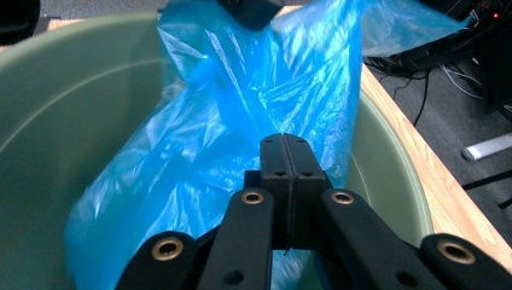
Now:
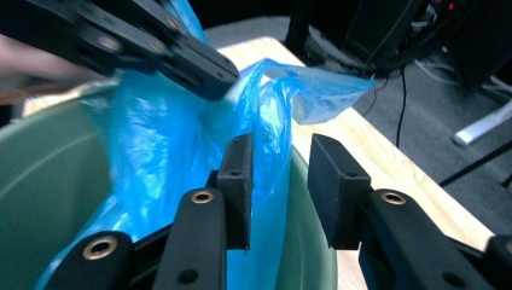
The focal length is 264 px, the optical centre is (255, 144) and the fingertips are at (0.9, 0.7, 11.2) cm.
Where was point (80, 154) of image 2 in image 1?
[135, 80]
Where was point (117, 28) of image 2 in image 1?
out of view
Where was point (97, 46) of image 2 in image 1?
out of view
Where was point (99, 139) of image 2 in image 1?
[161, 65]
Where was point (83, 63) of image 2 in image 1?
out of view
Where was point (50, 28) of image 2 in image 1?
out of view
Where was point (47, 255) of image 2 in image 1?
[72, 185]
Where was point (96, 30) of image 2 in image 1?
out of view
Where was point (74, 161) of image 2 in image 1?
[127, 85]
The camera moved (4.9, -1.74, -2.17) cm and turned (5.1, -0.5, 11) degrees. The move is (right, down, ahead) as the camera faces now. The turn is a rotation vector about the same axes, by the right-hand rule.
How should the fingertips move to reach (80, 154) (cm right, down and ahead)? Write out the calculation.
Match in image 1: (135, 80)
Lens distortion: small
With the camera's turn undone = (135, 80) rotated by (-5.1, 0.5, -11) degrees = (132, 128)
Shift in x = 132 - 80 = 52 px
Pixels from centre = 132 - 255 = -123 px
Depth = (focal length * move right - pixels from centre * move ahead) / shift = (264 * 4.9 - (-123) * (-2.17)) / 52 = (1293.6 - 266.91) / 52 = 1026.69 / 52 = 19.7 cm
Right of the camera ≈ -13.3 cm
Down from the camera ≈ 0.7 cm
Offset = (right, down, depth) - fingertips = (-13.3, 0.7, 19.7) - (0.9, 0.7, 11.2) = (-14.2, 0.0, 8.5) cm
Would closing now pinch that exact spot? no
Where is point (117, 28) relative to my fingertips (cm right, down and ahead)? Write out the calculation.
Match in image 1: out of view, so can't triangulate
Depth ≈ 12.5 cm
Right of the camera = (x - centre x) * depth / focal length = (117 - 255) * 12.5 / 264 = -6.5 cm
Down from the camera = (y - centre y) * depth / focal length = (28 - 144) * 12.5 / 264 = -5.5 cm
Offset = (right, down, depth) - fingertips = (-6.5, -5.5, 12.5) - (0.9, 0.7, 11.2) = (-7.4, -6.2, 1.3) cm
Would closing now pinch that exact spot? no
